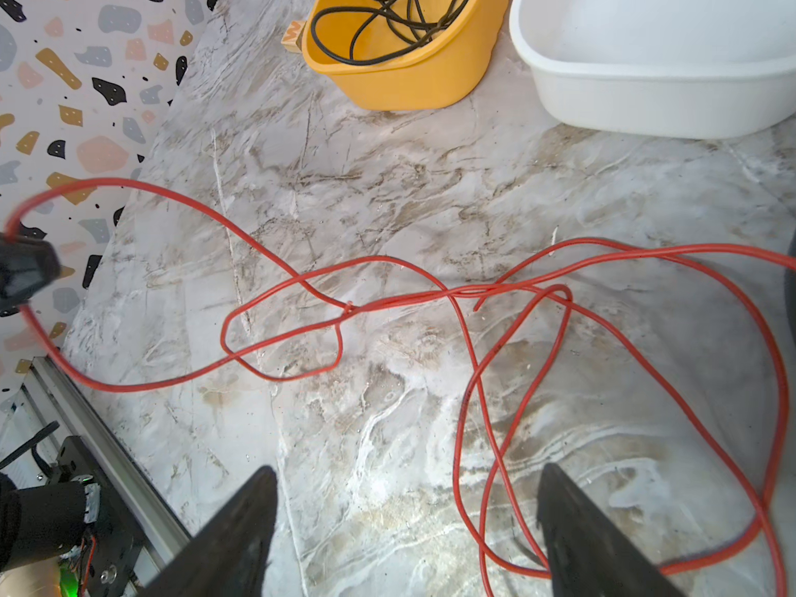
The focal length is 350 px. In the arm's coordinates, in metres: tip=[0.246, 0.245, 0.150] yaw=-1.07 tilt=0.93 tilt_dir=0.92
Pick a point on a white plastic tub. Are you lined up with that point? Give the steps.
White plastic tub: pixel (774, 44)
Spot straight below the gripper: (511, 448)
Error right in the picture ≈ 0.169 m
Error up in the picture ≈ 0.199 m
Picture right, in the arm's axes = (cos(yaw), sin(yaw)) = (cos(-1.07), sin(-1.07)) = (0.480, -0.877)
Picture up, in the arm's axes = (-sin(yaw), cos(yaw)) = (0.877, 0.480)
Move = error right × picture right + error up × picture up = 0.169 × (0.480, -0.877) + 0.199 × (0.877, 0.480) = (0.256, -0.053) m
Target = tip + move = (0.246, 0.245) + (0.256, -0.053) = (0.502, 0.192) m
Distance to move = √(0.256² + (-0.053)²) = 0.261 m
Lined up (within 0.02 m)? 0.261 ≥ 0.02, so no
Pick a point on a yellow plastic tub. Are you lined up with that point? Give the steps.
Yellow plastic tub: pixel (427, 78)
Spot straight below the gripper: (511, 448)
Error right in the picture ≈ -0.022 m
Error up in the picture ≈ 0.234 m
Picture right, in the arm's axes = (cos(yaw), sin(yaw)) = (cos(-1.07), sin(-1.07)) = (0.480, -0.877)
Picture up, in the arm's axes = (-sin(yaw), cos(yaw)) = (0.877, 0.480)
Move = error right × picture right + error up × picture up = -0.022 × (0.480, -0.877) + 0.234 × (0.877, 0.480) = (0.195, 0.132) m
Target = tip + move = (0.246, 0.245) + (0.195, 0.132) = (0.441, 0.377) m
Distance to move = √(0.195² + 0.132²) = 0.235 m
Lined up (within 0.02 m)? 0.235 ≥ 0.02, so no
